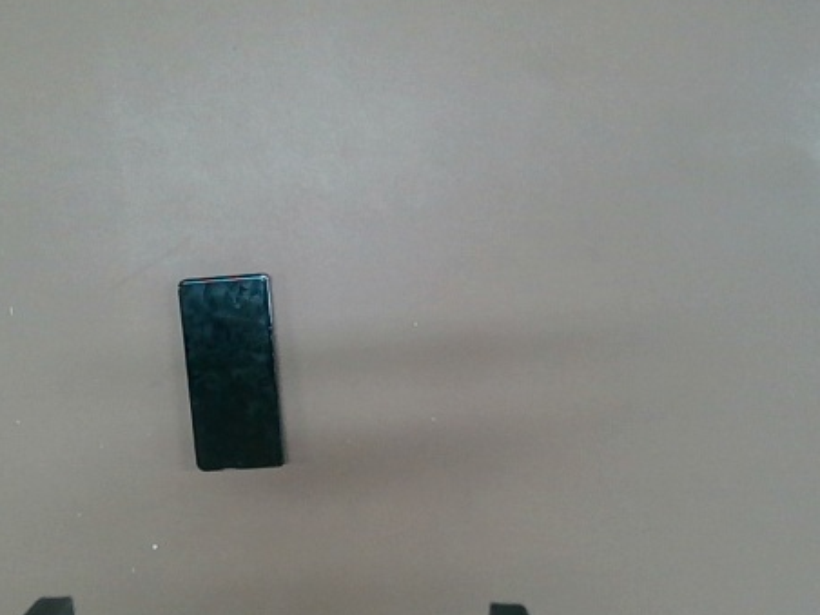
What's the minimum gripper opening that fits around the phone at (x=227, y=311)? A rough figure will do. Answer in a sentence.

The true width of the phone at (x=227, y=311) is 3 inches.

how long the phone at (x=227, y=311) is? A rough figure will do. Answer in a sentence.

The length of the phone at (x=227, y=311) is about 6 inches.

